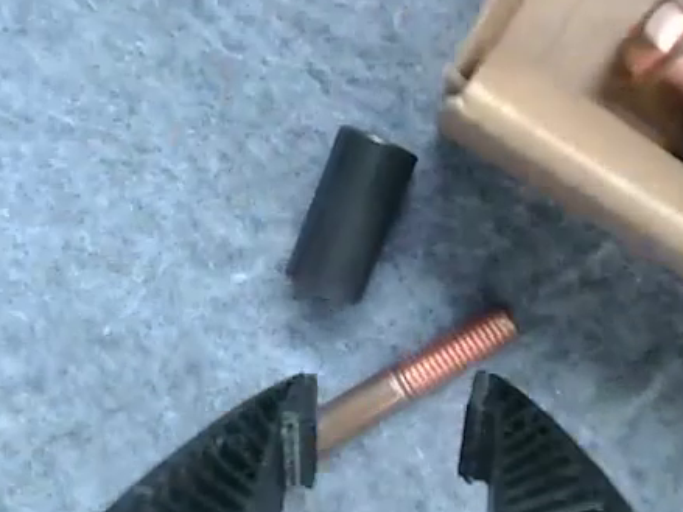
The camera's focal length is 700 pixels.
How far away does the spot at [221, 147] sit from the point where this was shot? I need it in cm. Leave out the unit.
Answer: 16.1
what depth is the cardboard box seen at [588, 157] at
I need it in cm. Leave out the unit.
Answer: 10.0
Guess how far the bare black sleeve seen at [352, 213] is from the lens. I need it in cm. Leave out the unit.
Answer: 14.3
